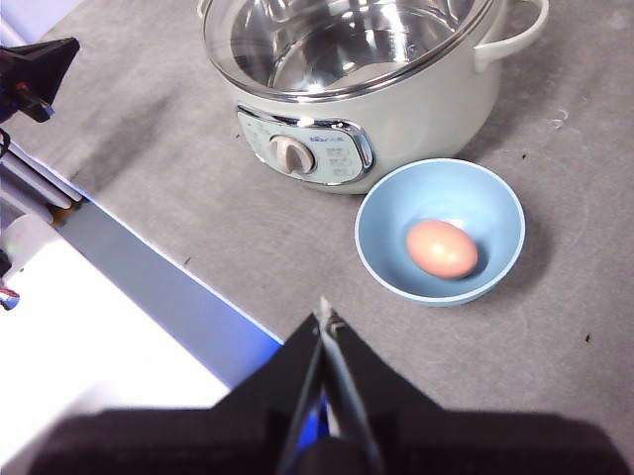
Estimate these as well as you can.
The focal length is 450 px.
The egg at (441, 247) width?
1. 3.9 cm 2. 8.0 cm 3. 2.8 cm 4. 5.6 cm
4. 5.6 cm

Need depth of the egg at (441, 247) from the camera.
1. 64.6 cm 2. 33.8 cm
2. 33.8 cm

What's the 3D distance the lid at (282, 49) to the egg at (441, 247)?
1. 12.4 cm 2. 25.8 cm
2. 25.8 cm

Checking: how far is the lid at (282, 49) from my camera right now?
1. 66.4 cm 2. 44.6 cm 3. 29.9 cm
2. 44.6 cm

